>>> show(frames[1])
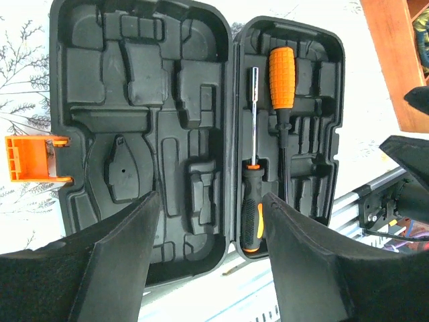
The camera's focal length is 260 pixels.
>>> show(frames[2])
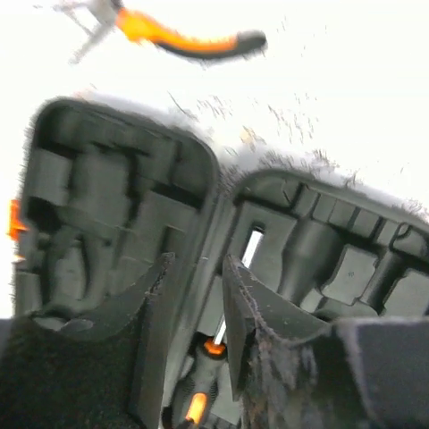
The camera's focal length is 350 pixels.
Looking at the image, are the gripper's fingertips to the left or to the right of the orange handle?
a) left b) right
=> b
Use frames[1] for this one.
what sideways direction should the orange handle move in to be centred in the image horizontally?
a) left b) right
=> a
